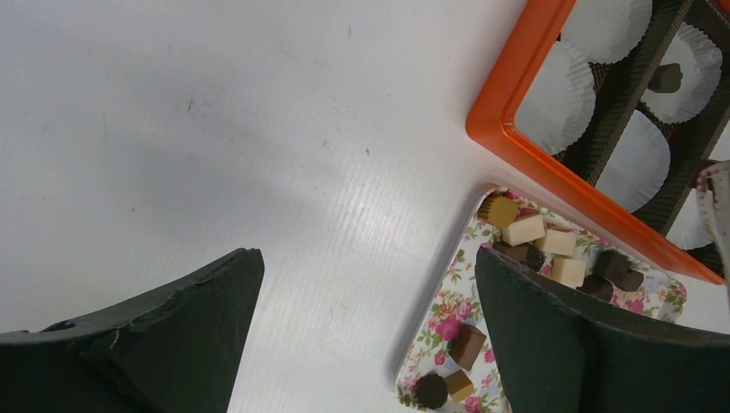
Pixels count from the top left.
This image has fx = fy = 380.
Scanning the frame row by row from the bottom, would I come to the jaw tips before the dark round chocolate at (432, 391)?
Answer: No.
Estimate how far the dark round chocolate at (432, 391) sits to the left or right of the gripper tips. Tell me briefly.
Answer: Best guess: 2.3 in right.
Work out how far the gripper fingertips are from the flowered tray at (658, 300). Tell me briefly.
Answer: My estimate: 17.0 in.
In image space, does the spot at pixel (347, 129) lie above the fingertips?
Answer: Yes.
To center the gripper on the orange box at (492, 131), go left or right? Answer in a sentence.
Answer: I'd say right.
